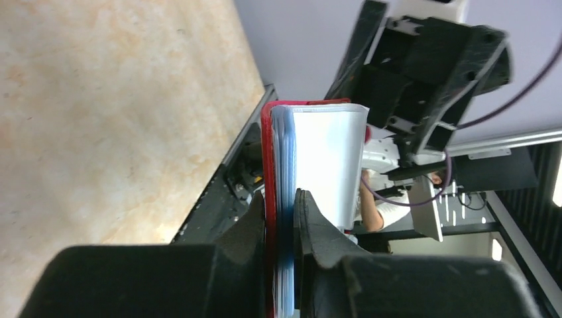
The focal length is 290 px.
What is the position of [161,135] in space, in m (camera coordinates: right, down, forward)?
(-0.150, -0.028, 0.344)

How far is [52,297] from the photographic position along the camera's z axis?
30 mm

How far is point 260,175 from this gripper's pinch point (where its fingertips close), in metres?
0.403

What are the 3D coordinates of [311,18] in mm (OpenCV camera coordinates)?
(60, -331, 673)

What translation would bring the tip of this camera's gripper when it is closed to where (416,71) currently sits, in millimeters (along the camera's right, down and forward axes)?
(111, -94, 93)

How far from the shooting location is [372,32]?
0.777 feet

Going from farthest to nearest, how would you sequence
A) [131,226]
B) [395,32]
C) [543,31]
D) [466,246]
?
[466,246], [543,31], [131,226], [395,32]

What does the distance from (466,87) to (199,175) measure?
0.333 m

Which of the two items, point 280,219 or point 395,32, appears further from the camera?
point 395,32

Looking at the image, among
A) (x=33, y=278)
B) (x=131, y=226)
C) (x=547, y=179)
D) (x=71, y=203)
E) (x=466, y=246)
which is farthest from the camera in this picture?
(x=466, y=246)

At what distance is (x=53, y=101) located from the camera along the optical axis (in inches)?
9.06

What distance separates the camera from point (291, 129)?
11.0 centimetres

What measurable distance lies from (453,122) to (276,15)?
22.34 inches

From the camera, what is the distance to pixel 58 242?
0.712ft

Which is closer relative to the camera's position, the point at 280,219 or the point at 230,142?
the point at 280,219

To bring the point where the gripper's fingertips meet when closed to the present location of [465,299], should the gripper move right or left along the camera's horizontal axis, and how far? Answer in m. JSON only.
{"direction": "right", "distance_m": 0.019}

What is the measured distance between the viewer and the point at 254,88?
66.6 cm

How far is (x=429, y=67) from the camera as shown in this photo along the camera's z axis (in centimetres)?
23.7

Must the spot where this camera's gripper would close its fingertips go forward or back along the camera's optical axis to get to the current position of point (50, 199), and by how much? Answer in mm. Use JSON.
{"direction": "forward", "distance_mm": 67}

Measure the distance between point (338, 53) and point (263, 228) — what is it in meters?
0.692

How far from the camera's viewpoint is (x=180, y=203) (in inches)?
14.10

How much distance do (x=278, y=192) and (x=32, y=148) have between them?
21.3cm

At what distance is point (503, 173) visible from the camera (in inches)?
34.41

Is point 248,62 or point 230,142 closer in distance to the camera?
point 230,142

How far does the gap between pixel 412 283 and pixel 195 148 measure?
0.404 meters

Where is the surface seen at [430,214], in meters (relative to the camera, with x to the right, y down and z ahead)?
(0.516, 0.199, 1.015)

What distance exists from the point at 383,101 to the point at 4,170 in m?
0.293
